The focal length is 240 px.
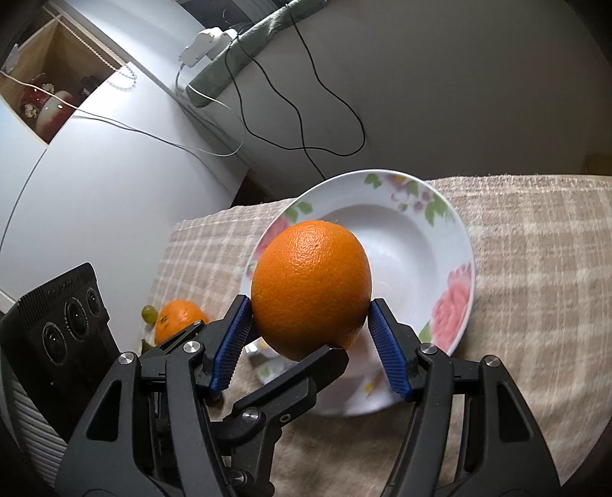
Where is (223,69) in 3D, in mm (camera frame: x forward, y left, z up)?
(376, 178, 362)

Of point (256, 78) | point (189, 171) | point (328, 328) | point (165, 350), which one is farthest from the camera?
point (189, 171)

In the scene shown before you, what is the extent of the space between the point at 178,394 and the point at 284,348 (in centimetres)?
6.1

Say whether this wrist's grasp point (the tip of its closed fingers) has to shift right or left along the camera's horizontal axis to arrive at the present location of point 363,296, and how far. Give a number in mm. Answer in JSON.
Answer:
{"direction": "right", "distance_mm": 25}

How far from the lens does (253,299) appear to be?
11.4 cm

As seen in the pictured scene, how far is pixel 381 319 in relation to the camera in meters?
0.098

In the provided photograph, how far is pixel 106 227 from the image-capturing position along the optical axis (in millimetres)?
370

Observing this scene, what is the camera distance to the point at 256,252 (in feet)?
0.689

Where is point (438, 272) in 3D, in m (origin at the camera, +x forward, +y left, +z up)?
(0.126, -0.079, -0.018)

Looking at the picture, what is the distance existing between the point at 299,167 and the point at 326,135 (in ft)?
0.508

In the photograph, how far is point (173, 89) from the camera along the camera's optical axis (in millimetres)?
457

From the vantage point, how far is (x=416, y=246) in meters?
0.148

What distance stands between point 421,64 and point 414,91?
6.1cm

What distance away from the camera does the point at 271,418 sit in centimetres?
6.8

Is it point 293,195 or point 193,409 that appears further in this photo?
point 293,195

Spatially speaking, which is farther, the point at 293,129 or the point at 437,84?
the point at 293,129

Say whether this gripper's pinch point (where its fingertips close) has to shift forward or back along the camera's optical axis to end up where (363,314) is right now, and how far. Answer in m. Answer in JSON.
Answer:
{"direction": "back", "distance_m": 0.021}

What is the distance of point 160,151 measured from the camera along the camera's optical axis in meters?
0.468

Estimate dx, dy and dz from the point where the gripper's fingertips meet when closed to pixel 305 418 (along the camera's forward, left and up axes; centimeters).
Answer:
(1.4, 0.3, -9.8)

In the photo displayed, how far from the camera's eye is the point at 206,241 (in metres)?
0.352

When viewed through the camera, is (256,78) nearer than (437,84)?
No

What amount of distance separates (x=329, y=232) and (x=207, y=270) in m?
0.256

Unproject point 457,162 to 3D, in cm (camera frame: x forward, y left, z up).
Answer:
(43.8, -34.1, 18.0)

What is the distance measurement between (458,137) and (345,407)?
0.508 meters

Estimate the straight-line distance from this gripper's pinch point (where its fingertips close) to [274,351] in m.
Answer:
0.062

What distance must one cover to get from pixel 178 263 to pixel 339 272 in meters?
0.376

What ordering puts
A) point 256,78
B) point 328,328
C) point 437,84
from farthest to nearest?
point 256,78 > point 437,84 > point 328,328
